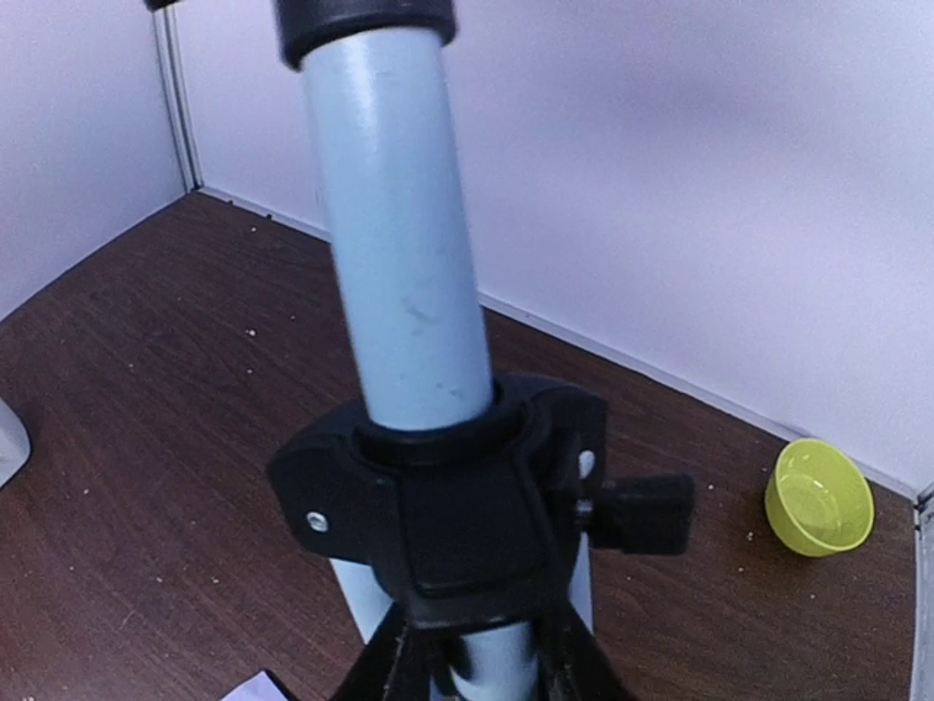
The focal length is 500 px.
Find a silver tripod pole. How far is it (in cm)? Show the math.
Location: (402, 249)
Edge pixels: (332, 240), (466, 220)
Size in pixels = sqrt((466 - 332)**2 + (240 - 220)**2) = 135 px
True size ~ 1.7 cm
Distance = focal length * true size / size in pixels = 500 * 1.7 / 135 = 6.3 cm
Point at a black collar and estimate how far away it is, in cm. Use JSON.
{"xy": [453, 497], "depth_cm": 6.1}
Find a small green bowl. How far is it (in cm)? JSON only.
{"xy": [817, 497], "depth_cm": 37.4}
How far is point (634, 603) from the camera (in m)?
0.324
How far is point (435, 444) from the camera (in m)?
0.064
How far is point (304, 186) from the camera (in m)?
0.621
